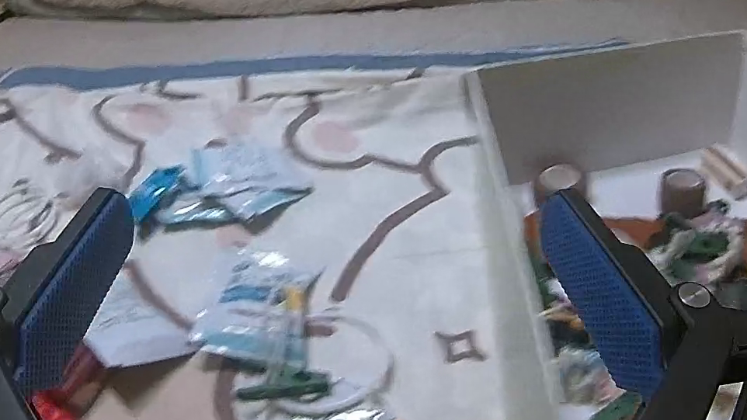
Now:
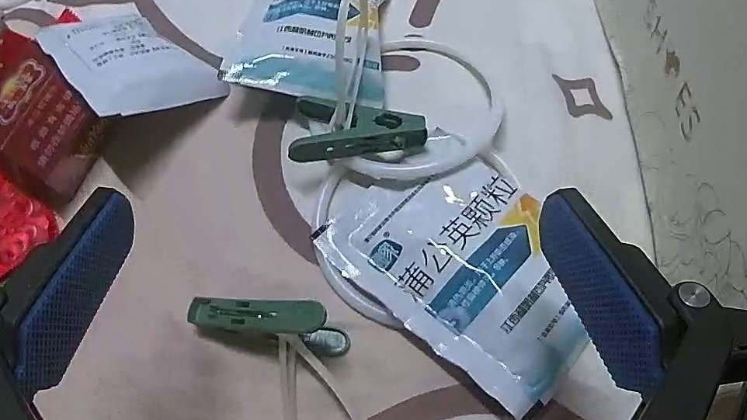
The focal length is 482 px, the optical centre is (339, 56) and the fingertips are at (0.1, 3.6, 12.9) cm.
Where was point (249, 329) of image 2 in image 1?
out of view
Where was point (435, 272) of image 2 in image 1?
out of view
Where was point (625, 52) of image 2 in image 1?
[504, 302]
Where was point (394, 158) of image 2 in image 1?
[308, 399]
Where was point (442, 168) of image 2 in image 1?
[341, 406]
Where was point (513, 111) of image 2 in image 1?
[401, 362]
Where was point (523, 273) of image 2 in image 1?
out of view
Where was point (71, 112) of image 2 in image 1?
[84, 357]
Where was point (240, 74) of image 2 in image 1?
[202, 343]
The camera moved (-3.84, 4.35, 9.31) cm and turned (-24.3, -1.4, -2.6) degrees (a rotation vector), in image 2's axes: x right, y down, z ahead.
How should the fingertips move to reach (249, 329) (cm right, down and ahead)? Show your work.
Match in image 1: out of view, so can't triangulate
Depth: about 12.6 cm
Right of the camera: about -2.7 cm
Down from the camera: about 8.2 cm
From the fingertips = (right, down, depth) - fingertips = (-2.7, 8.2, 12.6) - (0.1, 3.6, 12.9) = (-2.8, 4.6, -0.3) cm
If I closed now, would that point be between the fingertips? no
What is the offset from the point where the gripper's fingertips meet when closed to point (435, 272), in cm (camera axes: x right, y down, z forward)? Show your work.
Match in image 1: out of view, so can't triangulate
Depth: about 14.4 cm
Right of the camera: about 3.1 cm
Down from the camera: about 7.1 cm
From the fingertips = (right, down, depth) - fingertips = (3.1, 7.1, 14.4) - (0.1, 3.6, 12.9) = (3.0, 3.5, 1.5) cm
If I closed now, would that point be between the fingertips? no
